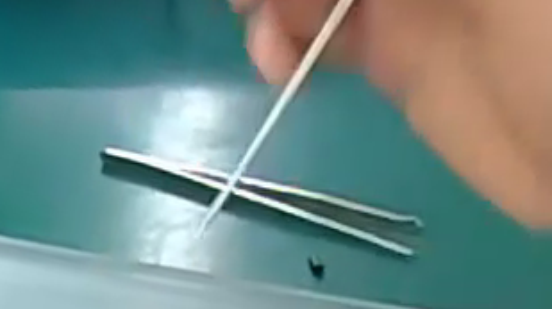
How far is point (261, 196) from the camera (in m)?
0.455
